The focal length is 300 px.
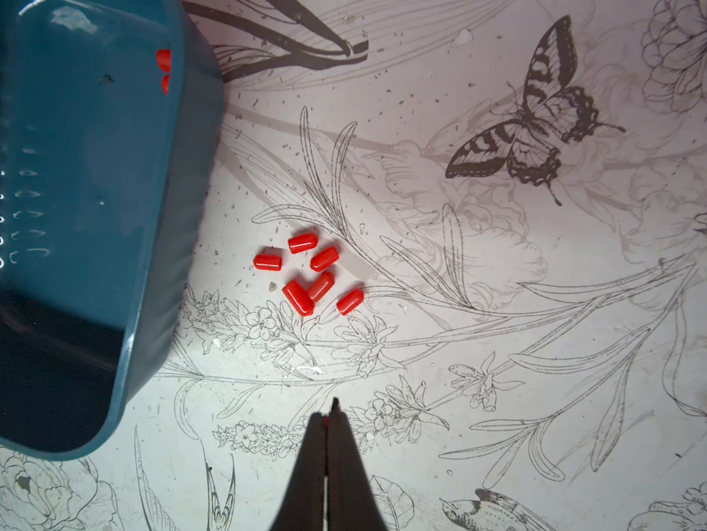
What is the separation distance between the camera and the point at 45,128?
6.90 inches

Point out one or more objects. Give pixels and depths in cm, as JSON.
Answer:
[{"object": "storage box", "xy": [25, 193], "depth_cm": 18.4}]

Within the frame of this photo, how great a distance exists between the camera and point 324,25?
16.5 centimetres

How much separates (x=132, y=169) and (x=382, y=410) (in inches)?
8.82

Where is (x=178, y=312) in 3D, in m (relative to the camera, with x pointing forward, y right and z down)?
(0.200, -0.124, 0.031)

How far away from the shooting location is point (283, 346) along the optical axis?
204 millimetres

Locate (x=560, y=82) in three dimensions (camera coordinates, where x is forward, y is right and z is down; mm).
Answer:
(169, 109, -91)

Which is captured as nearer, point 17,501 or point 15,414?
point 15,414

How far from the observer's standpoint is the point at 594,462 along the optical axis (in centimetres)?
21.4

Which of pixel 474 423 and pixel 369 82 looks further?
pixel 474 423

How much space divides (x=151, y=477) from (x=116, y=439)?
41 millimetres

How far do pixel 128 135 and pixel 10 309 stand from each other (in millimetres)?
158

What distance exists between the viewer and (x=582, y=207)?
0.182 m

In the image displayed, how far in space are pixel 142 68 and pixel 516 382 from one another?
297 mm

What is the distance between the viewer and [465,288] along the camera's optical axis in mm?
193

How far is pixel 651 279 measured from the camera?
0.621 ft

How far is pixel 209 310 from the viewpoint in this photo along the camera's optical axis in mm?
200

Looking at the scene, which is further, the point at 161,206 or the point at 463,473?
the point at 463,473
